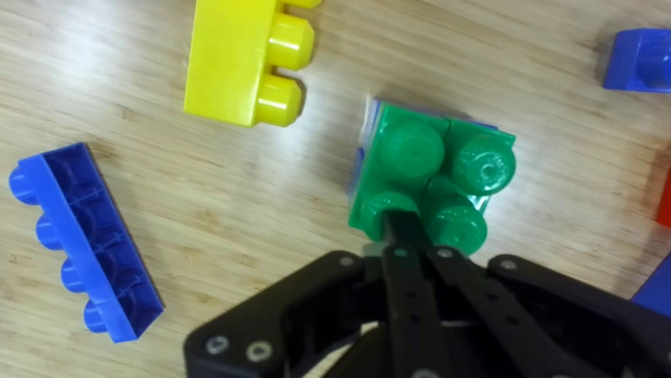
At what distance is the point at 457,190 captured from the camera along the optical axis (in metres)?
0.177

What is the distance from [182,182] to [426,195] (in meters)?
0.158

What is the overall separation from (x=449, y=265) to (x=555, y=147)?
162 mm

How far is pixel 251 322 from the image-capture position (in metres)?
0.092

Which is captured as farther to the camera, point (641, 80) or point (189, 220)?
point (189, 220)

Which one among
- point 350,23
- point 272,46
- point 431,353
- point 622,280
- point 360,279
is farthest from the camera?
point 622,280

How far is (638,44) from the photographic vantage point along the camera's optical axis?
0.202m

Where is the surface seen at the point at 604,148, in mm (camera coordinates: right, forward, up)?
(165, 238, 25)

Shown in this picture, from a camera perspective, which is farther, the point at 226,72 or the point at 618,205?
the point at 618,205

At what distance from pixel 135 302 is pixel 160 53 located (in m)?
0.163

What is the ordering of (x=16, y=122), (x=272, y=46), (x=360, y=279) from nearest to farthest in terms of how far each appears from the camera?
(x=360, y=279)
(x=272, y=46)
(x=16, y=122)

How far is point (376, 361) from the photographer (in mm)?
83

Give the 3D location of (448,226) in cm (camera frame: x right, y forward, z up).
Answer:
(4.9, 16.7, -1.6)

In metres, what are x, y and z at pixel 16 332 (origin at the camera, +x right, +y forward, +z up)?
(-0.238, 0.288, -0.107)

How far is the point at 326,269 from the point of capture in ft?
0.378

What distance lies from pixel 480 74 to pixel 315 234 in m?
0.142

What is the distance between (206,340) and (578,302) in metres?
0.095

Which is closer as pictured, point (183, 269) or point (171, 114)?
point (171, 114)

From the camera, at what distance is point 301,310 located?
0.098 metres

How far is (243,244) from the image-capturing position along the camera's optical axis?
0.263 m

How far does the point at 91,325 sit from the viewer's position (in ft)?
0.827

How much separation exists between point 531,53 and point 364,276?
17.8 centimetres

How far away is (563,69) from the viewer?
224 mm
